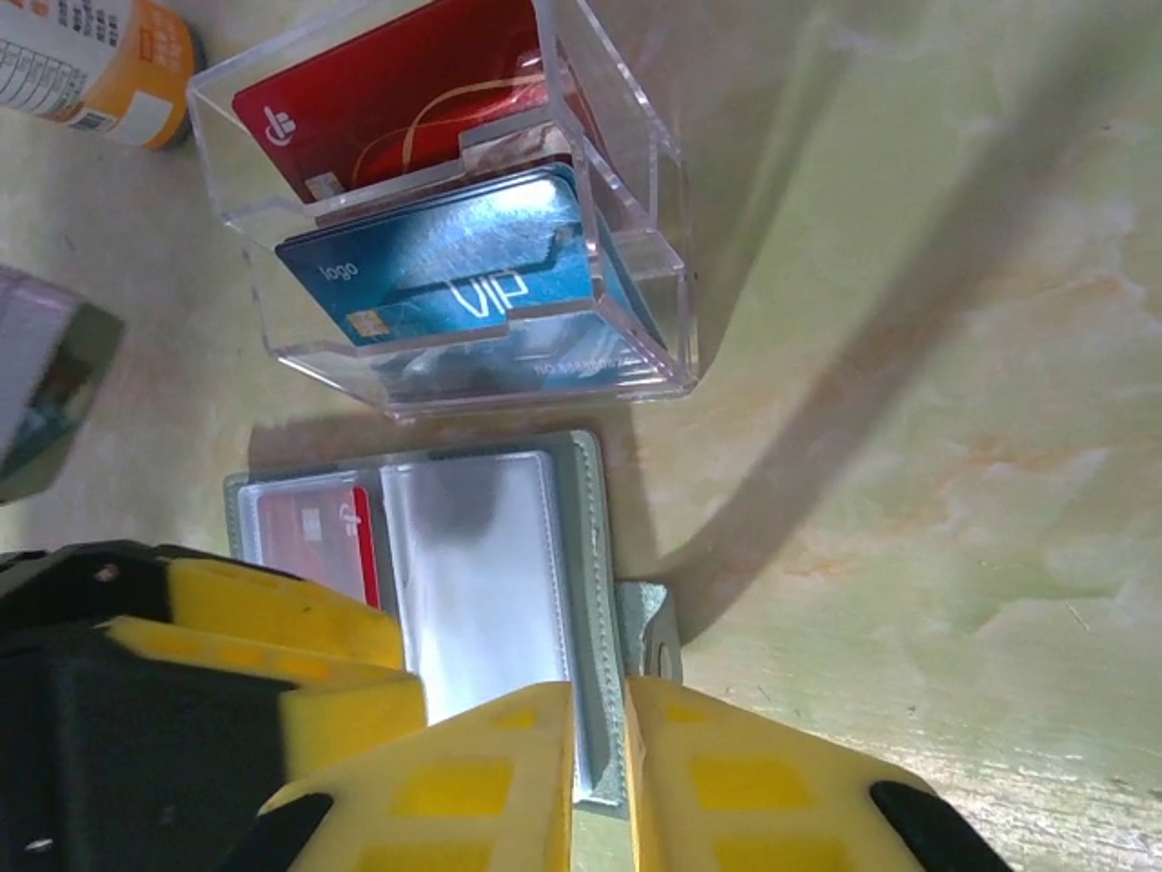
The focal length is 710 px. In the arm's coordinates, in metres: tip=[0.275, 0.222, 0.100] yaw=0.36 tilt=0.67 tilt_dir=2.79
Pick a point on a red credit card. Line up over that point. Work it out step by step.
Red credit card: at (316, 535)
Where the gripper would land: (787, 583)
Gap right in the image ≈ -0.152 m
Gap up in the image ≈ 0.005 m
Image right, in the arm's axes = (cos(yaw), sin(yaw)) = (cos(0.36), sin(0.36)) = (0.936, 0.352)
Image up, in the arm's axes = (-sin(yaw), cos(yaw)) = (-0.352, 0.936)
Move = gap right × image right + gap up × image up = -0.152 × (0.936, 0.352) + 0.005 × (-0.352, 0.936) = (-0.144, -0.049) m
Goal = tip + move = (0.275, 0.222) + (-0.144, -0.049) = (0.131, 0.173) m
Distance to move = √((-0.144)² + (-0.049)²) = 0.152 m
Lined up already (within 0.02 m)? 0.152 ≥ 0.02, so no
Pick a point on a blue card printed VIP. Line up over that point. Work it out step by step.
Blue card printed VIP: at (458, 262)
Where the gripper would land: (787, 583)
Gap right in the image ≈ -0.062 m
Gap up in the image ≈ 0.077 m
Image right, in the arm's axes = (cos(yaw), sin(yaw)) = (cos(0.36), sin(0.36)) = (0.936, 0.352)
Image up, in the arm's axes = (-sin(yaw), cos(yaw)) = (-0.352, 0.936)
Move = gap right × image right + gap up × image up = -0.062 × (0.936, 0.352) + 0.077 × (-0.352, 0.936) = (-0.085, 0.050) m
Goal = tip + move = (0.275, 0.222) + (-0.085, 0.050) = (0.190, 0.272) m
Distance to move = √((-0.085)² + 0.050²) = 0.099 m
Lined up already (within 0.02 m)? 0.099 ≥ 0.02, so no
